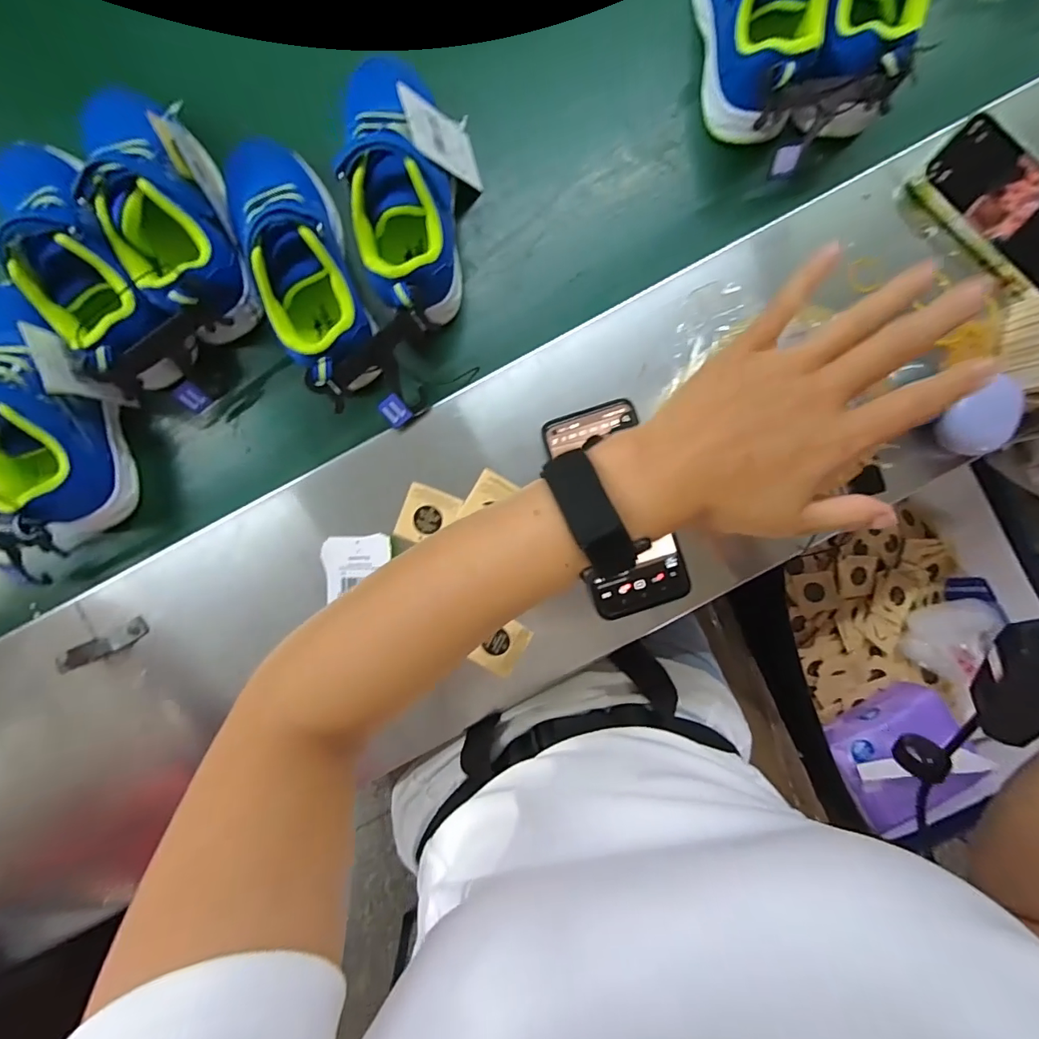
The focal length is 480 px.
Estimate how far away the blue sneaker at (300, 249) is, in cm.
35.9
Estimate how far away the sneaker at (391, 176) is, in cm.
36.2
